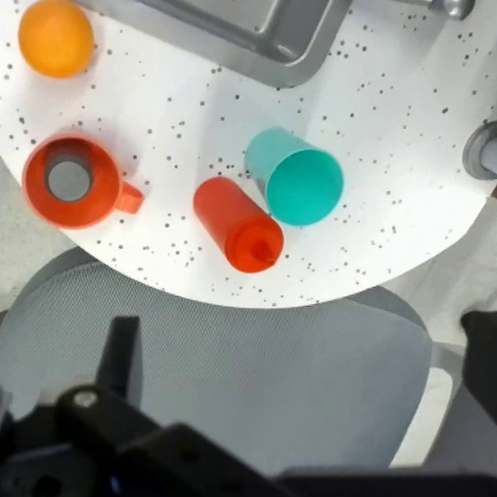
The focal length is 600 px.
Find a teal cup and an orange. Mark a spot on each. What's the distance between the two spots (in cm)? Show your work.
Teal cup: at (298, 174), depth ≈ 34.5 cm
Orange: at (57, 43), depth ≈ 31.5 cm
Gap in the image plane ≈ 14.5 cm
Depth gap = 34.5 − 31.5 = 3.0 cm
Total distance = √(gap in the image plane² + depth gap²) = √(14.5² + 3.0²) = 14.8 cm
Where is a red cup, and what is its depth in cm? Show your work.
Position in the image: (239, 225)
Edges: (217, 244), (256, 205)
Size in pixels = √((256 − 217)² + (244 − 205)²) = 55 px
True size ≈ 3.1 cm
Depth = focal length × true size / size in pixels = 600 × 3.1 / 55 = 33.8 cm
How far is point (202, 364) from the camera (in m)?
0.590
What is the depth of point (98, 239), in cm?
40.8
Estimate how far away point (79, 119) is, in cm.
37.0
